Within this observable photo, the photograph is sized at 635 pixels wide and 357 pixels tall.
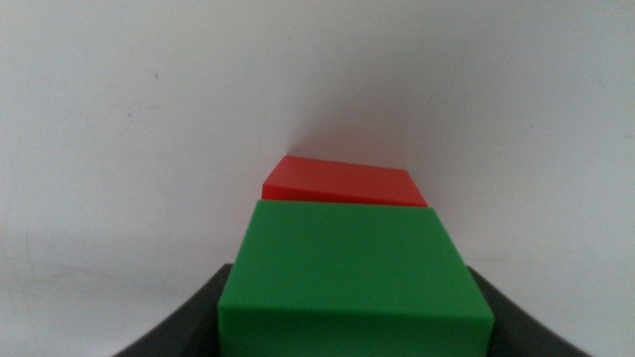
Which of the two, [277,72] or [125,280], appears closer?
[277,72]

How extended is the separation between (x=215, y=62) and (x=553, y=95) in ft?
0.421

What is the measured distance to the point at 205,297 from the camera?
0.096 meters

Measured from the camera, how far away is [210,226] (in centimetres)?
18.6

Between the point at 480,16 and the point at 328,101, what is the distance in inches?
2.48

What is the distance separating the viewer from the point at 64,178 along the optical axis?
0.185 meters

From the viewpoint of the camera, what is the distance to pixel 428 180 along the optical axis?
0.177 m

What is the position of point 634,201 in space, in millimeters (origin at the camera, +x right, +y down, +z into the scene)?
(126, 8, 175)

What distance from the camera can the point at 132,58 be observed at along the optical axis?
0.574 ft

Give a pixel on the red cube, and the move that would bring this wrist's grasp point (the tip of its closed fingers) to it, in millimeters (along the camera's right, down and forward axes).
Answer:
(342, 183), offset (3, -31, 20)

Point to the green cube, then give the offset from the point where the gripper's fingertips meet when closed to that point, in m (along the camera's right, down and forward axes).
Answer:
(352,278), offset (0.001, -0.013, -0.030)

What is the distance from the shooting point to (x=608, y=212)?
17.7cm

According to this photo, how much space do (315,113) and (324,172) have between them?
0.031 metres

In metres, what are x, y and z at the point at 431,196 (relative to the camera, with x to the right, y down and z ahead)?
(0.048, 0.007, 0.179)

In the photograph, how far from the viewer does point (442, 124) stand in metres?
0.173

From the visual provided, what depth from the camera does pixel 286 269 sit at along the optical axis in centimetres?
9.0

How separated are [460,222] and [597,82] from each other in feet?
0.237

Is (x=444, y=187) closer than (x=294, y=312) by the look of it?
No

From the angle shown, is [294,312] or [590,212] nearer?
[294,312]
